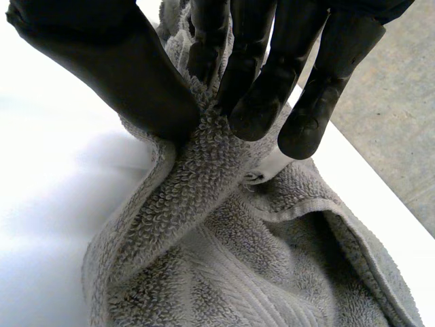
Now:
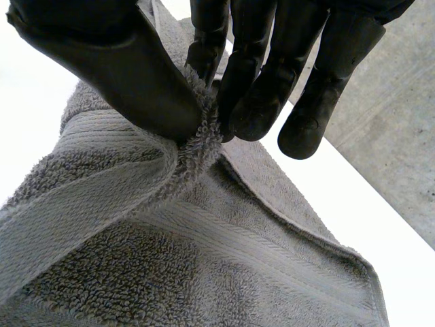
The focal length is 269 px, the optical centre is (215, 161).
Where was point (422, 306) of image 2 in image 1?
out of view
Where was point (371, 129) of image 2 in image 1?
out of view
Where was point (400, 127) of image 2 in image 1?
out of view
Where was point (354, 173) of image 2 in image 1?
[428, 237]
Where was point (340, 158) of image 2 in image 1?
[410, 217]
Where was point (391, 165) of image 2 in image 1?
out of view
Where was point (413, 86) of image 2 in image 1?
out of view
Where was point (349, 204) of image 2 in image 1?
[424, 276]
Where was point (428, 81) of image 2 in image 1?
out of view
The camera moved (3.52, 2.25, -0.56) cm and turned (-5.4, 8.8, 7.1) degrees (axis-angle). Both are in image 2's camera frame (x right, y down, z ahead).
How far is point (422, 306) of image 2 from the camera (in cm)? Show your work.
Match in image 1: out of view, so can't triangulate
Depth ≈ 38.6 cm
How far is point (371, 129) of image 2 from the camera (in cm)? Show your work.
Match in image 1: out of view, so can't triangulate
Depth ≈ 63.0 cm
